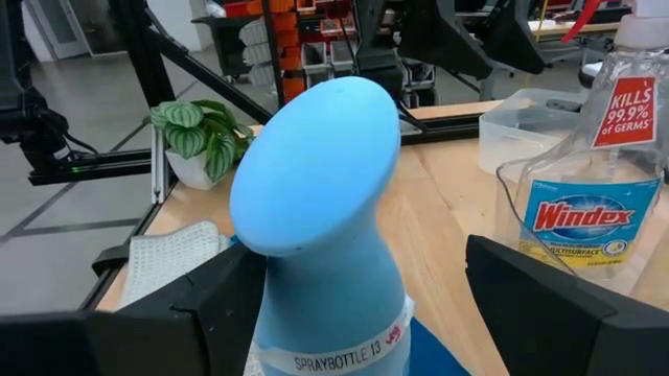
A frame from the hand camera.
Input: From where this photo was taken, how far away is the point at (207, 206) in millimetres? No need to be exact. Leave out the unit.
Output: 514
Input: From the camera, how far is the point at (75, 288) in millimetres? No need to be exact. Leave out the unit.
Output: 1562
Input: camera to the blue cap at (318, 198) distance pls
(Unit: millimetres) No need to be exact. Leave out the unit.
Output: 83
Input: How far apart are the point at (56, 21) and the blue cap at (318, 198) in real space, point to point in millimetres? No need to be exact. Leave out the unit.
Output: 6406
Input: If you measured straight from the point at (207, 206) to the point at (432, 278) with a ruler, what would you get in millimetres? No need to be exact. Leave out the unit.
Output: 344
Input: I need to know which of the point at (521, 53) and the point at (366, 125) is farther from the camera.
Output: point at (521, 53)
